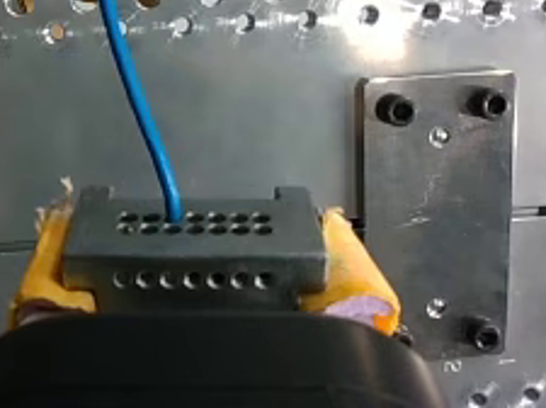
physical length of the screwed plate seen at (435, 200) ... 100 millimeters.
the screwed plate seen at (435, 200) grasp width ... 52 millimeters.
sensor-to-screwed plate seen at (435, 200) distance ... 245 millimeters.
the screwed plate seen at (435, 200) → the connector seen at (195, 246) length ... 156 millimeters.
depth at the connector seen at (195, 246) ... 113 millimeters.
